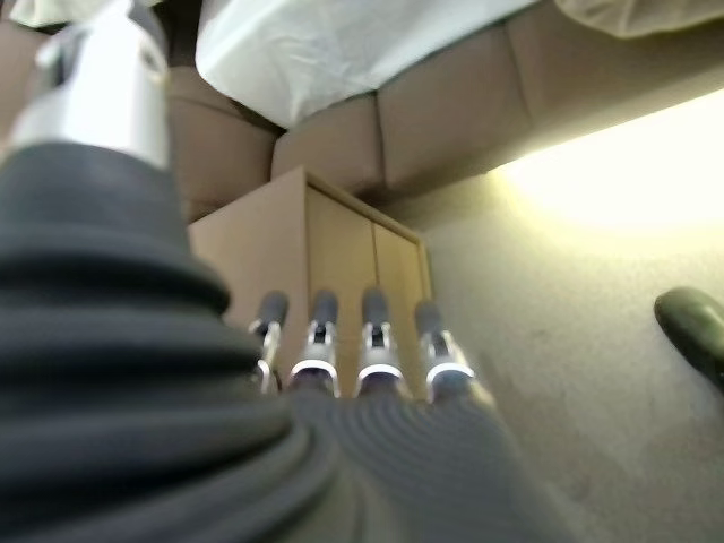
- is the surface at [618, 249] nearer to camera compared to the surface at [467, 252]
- Yes.
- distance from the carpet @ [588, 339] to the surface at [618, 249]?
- Approximately 134mm.
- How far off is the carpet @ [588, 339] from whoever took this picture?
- Approximately 508mm.
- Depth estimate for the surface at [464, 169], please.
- Approximately 503mm.
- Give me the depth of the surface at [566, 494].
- Approximately 486mm.
